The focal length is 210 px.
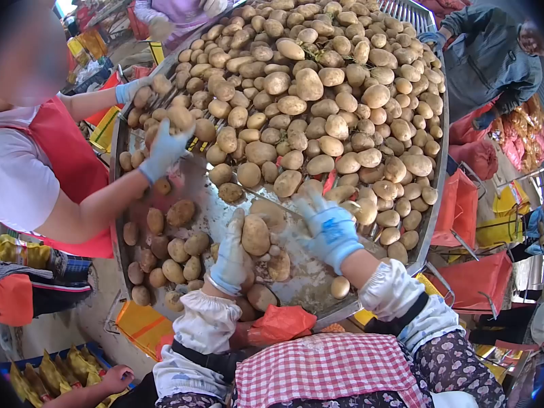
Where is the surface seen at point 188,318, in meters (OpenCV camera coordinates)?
(-0.135, 0.182, 0.280)

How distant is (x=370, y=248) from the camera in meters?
0.462

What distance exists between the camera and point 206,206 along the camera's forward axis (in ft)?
1.636

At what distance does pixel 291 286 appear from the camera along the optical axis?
456mm

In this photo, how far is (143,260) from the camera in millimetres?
419

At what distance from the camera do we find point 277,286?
0.460 metres

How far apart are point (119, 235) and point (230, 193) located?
32.2 cm

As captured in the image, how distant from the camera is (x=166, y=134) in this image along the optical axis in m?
0.380

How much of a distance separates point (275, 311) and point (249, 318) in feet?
0.345

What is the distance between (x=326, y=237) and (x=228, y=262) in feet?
0.538

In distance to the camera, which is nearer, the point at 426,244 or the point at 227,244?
the point at 227,244

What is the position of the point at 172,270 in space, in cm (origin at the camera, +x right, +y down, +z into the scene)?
(-22.9, 15.0, 42.1)

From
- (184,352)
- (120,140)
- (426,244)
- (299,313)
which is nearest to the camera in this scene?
(184,352)

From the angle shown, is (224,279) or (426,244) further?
(426,244)

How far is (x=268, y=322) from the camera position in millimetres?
339

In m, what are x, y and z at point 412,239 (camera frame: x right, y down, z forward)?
(0.349, 0.087, 0.430)

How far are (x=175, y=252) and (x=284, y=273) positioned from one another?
25.1 centimetres

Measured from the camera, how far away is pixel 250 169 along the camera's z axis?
17.97 inches

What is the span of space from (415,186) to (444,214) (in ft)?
1.199

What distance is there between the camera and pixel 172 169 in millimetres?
517

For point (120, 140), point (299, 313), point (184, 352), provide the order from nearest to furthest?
point (184, 352) < point (299, 313) < point (120, 140)

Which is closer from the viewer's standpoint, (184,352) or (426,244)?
(184,352)

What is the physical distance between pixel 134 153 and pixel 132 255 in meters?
0.284
